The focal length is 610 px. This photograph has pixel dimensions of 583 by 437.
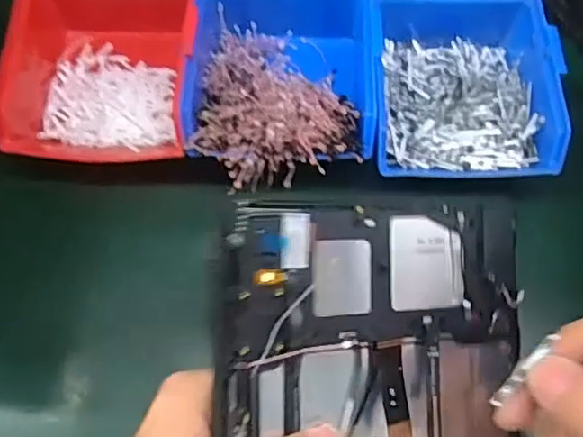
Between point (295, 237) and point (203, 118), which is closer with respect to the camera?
point (295, 237)

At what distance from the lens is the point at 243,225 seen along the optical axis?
0.781ft

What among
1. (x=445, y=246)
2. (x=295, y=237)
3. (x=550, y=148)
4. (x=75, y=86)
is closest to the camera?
(x=295, y=237)

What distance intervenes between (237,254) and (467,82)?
0.27 meters

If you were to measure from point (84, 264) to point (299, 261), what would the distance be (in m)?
0.29

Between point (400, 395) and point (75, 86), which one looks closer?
point (400, 395)

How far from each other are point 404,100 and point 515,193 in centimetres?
11.4

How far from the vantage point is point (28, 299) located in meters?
0.47

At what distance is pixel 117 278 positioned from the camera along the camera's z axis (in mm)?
495

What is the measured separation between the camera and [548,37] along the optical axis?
399 millimetres

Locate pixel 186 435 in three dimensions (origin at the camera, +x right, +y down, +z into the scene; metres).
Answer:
(-0.041, 0.086, 0.249)

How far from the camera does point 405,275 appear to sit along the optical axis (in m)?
0.27

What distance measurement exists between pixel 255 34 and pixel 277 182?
5.13 inches

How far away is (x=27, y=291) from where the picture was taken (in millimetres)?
470

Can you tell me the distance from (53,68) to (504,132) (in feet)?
1.10

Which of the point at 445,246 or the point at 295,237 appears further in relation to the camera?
the point at 445,246

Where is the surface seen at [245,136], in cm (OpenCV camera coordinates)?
(-3.0, -5.3, 39.5)

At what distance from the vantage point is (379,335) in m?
0.27

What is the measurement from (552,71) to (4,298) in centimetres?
41.8

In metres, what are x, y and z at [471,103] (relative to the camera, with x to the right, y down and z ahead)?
(0.128, -0.082, 0.422)

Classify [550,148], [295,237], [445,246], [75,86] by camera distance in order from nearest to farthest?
[295,237] < [445,246] < [550,148] < [75,86]

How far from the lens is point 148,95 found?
44.7 centimetres

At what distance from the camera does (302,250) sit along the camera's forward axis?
25.0 cm
